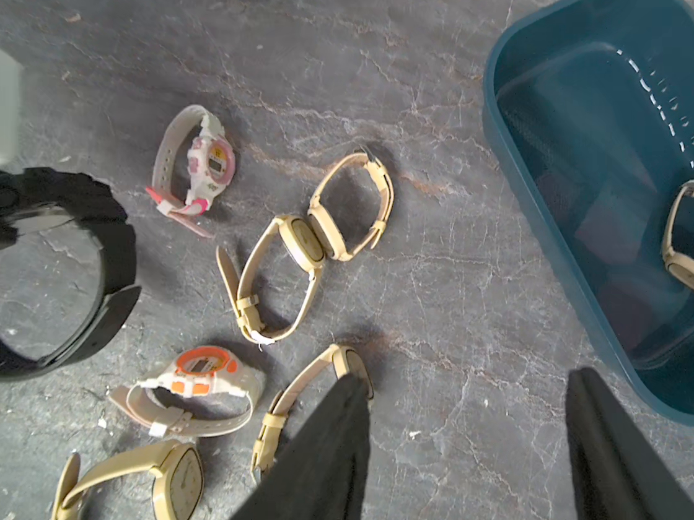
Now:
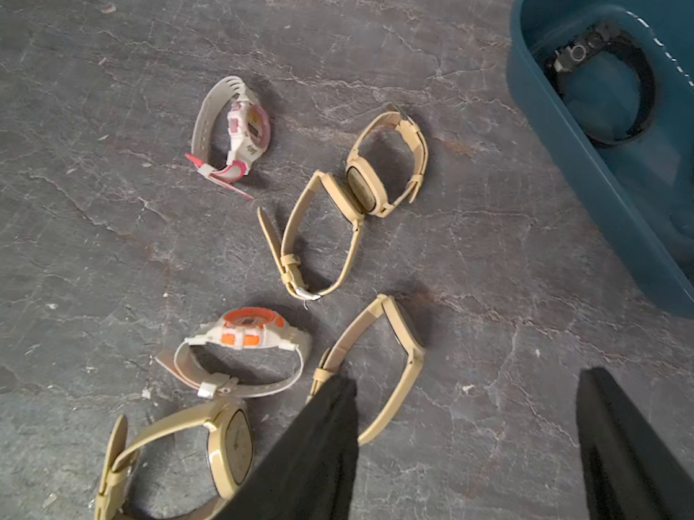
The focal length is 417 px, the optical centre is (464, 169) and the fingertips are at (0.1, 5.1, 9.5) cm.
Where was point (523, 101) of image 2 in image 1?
[494, 147]
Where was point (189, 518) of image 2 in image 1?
out of view
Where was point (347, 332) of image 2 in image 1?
[299, 378]
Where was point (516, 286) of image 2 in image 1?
[471, 335]
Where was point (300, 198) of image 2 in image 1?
[259, 242]
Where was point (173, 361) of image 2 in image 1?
[125, 400]
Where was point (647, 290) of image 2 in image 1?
[598, 350]
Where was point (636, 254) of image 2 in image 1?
[586, 320]
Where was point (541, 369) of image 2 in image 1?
[487, 419]
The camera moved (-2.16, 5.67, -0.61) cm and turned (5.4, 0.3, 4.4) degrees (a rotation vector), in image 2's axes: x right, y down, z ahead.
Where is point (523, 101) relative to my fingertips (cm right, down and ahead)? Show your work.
Same point in image 1: (494, 147)
Lens distortion: small
Corrected for the turn = (494, 147) rotated by (-5.4, -0.3, -4.4) degrees = (492, 184)
Parallax in y = 184 - 101 = 83 px
Pixels from centre = 184 - 169 = 15 px
Depth = (focal length * move down - pixels from centre * move ahead) / parallax = (417 * 5.67 - 15 * (-0.61)) / 83 = (2364.39 - (-9.15)) / 83 = 2373.54 / 83 = 28.6 cm
Right of the camera: about 4.0 cm
Down from the camera: about -4.3 cm
From the fingertips = (right, down, depth) - fingertips = (4.0, -4.3, 28.6) - (0.1, 5.1, 9.5) = (3.9, -9.4, 19.1) cm
Is that point where the fingertips would close? no
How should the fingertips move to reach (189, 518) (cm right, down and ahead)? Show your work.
Same point in image 1: out of view, so can't triangulate
Estimated depth: about 20.6 cm
Right of the camera: about -13.6 cm
Down from the camera: about 16.2 cm
From the fingertips = (right, down, depth) - fingertips = (-13.6, 16.2, 20.6) - (0.1, 5.1, 9.5) = (-13.7, 11.1, 11.1) cm
Is that point where the fingertips would close? no
